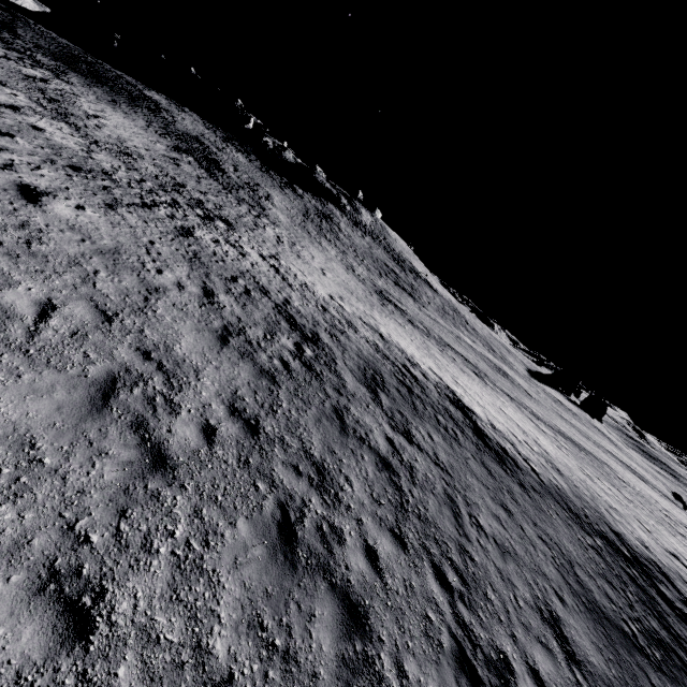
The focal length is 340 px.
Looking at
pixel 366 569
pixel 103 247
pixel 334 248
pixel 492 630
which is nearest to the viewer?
pixel 366 569

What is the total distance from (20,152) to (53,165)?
0.94 m

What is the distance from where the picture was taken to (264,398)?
8.77 meters

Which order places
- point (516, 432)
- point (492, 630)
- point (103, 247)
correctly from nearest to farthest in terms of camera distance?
point (492, 630)
point (103, 247)
point (516, 432)

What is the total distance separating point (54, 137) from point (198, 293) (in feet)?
43.3

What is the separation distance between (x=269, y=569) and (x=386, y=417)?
23.3ft

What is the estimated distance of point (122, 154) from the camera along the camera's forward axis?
899 inches

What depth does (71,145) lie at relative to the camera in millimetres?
17047

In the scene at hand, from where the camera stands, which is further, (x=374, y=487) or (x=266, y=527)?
(x=374, y=487)

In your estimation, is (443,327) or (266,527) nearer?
(266,527)

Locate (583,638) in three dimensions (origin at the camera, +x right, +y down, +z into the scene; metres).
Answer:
(5.99, 7.35, 8.57)

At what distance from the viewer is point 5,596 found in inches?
144

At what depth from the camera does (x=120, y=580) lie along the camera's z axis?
170 inches

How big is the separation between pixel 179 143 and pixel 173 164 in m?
13.1

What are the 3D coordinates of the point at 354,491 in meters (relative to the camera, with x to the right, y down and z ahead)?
(0.26, 3.45, 8.04)

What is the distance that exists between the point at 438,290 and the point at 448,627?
2966 inches

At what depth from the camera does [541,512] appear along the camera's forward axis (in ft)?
42.2

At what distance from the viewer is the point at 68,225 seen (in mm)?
9781

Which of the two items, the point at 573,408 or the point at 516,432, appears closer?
the point at 516,432

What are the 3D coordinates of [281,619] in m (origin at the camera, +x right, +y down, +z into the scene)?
(-0.91, 4.08, 5.07)

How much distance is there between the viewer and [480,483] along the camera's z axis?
1198cm

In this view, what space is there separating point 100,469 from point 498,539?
33.0 ft

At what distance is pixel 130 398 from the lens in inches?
252
